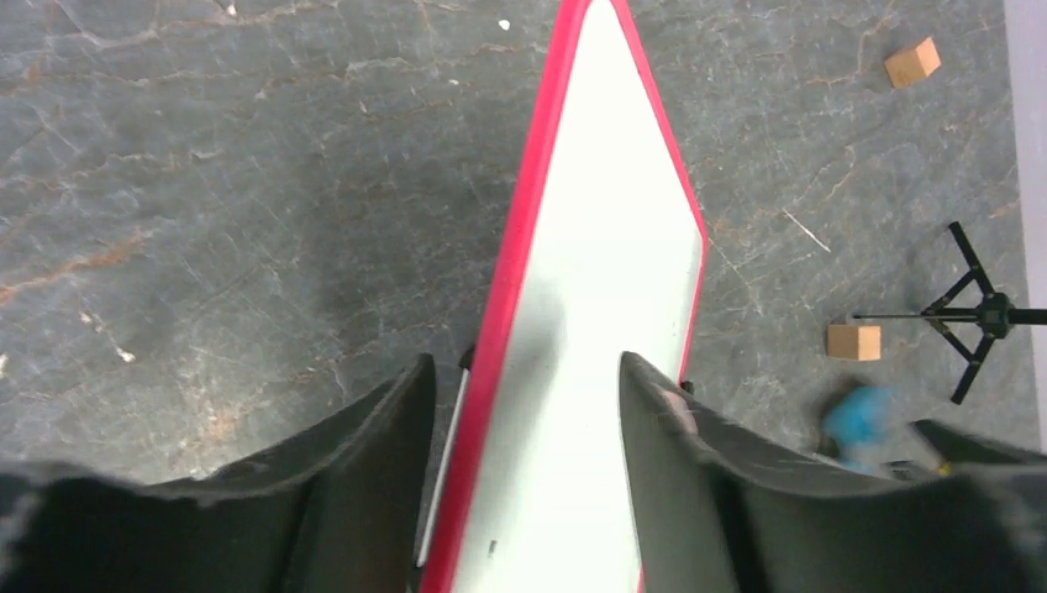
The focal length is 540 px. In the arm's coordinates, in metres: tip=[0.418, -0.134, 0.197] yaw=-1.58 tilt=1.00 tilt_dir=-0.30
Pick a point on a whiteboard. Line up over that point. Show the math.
Whiteboard: pixel (605, 247)
Spot straight below the gripper: (524, 364)
Gap right in the picture ≈ 0.036 m
Gap up in the picture ≈ 0.036 m
Picture right, in the arm's axes = (cos(yaw), sin(yaw)) = (cos(-1.58), sin(-1.58)) = (-0.009, -1.000)
Picture up, in the arm's axes = (-sin(yaw), cos(yaw)) = (1.000, -0.009)
Move = gap right · picture right + gap up · picture up = 0.036 · (-0.009, -1.000) + 0.036 · (1.000, -0.009) = (0.036, -0.036) m
New position = tip + move = (0.418, -0.134) + (0.036, -0.036) = (0.454, -0.170) m
Length of the move = √(0.036² + (-0.036)²) = 0.051 m
Already lined up (within 0.02 m)? 0.051 ≥ 0.02, so no
